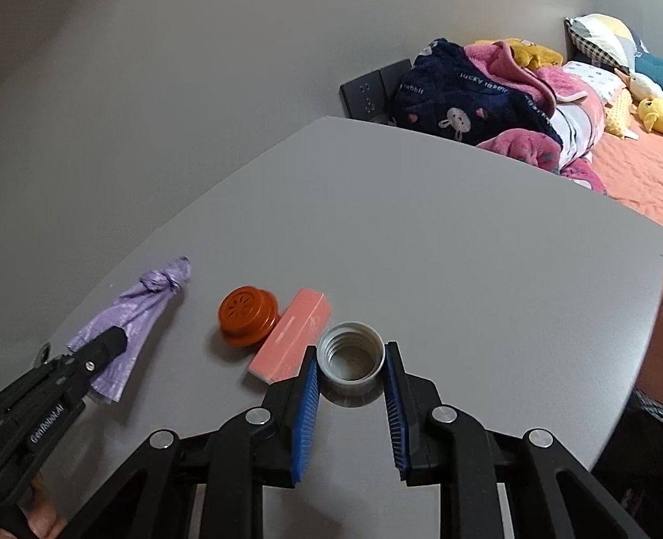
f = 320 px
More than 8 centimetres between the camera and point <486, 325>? yep
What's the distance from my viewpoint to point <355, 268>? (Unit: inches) ~9.5 inches
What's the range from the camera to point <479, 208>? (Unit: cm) ~24.2 centimetres
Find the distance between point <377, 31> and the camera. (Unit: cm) ~45.2 centimetres
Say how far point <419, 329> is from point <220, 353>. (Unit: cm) ~14.5 centimetres
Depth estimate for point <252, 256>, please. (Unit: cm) ~29.2 centimetres
